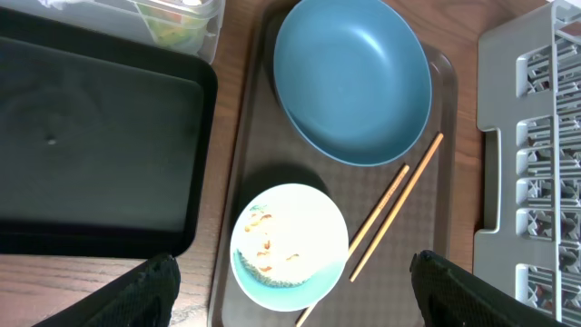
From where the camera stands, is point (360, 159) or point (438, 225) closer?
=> point (360, 159)
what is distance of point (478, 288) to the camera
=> 6.4 cm
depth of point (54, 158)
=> 26.1 cm
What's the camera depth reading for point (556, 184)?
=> 34.6 cm
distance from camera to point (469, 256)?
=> 42.4 cm
